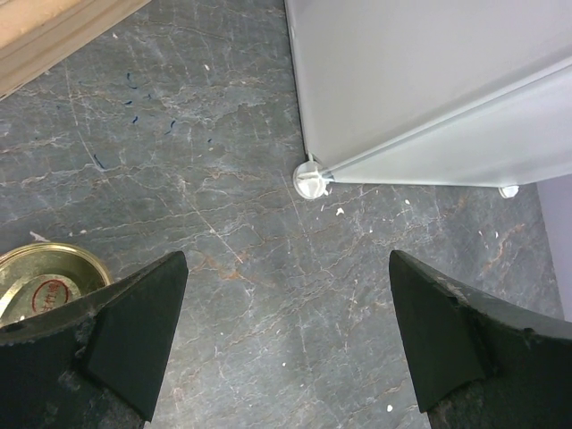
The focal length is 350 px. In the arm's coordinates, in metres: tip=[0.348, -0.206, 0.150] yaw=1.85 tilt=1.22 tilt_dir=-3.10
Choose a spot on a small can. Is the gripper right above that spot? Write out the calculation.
Small can: pixel (45, 276)
Spot straight below the gripper: (187, 281)
Error right in the image ≈ -0.088 m
Error up in the image ≈ -0.004 m
Image right, in the arm's axes = (cos(yaw), sin(yaw)) = (cos(1.85), sin(1.85)) = (-0.276, 0.961)
Image up, in the arm's axes = (-sin(yaw), cos(yaw)) = (-0.961, -0.276)
Move = error right · image right + error up · image up = -0.088 · (-0.276, 0.961) + (-0.004) · (-0.961, -0.276) = (0.028, -0.083) m
New position = tip + move = (0.348, -0.206) + (0.028, -0.083) = (0.376, -0.289) m
Length of the move = √(0.028² + (-0.083)²) = 0.088 m
Lined up (within 0.02 m)? 0.088 ≥ 0.02, so no
